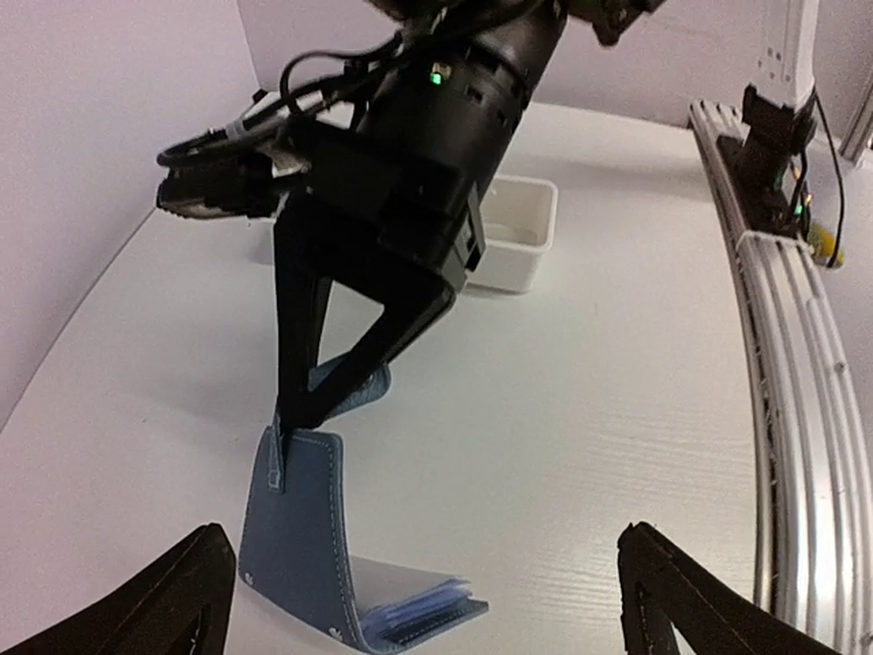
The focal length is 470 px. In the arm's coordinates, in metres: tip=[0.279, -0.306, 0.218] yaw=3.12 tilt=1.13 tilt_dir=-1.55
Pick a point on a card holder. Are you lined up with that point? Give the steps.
Card holder: pixel (298, 527)
Where the gripper would land if lowered vertically: (449, 613)
Gap right in the picture ≈ -0.055 m
Gap up in the picture ≈ 0.025 m
Picture right, in the arm's axes = (cos(yaw), sin(yaw)) = (cos(3.12), sin(3.12)) = (-1.000, 0.022)
Picture up, in the arm's axes = (-sin(yaw), cos(yaw)) = (-0.022, -1.000)
Move = gap right × picture right + gap up × picture up = -0.055 × (-1.000, 0.022) + 0.025 × (-0.022, -1.000) = (0.054, -0.026) m
Goal = tip + move = (0.279, -0.306) + (0.054, -0.026) = (0.333, -0.332) m
Length of the move = √(0.054² + (-0.026)²) = 0.060 m
Lined up (within 0.02 m)? 0.060 ≥ 0.02, so no
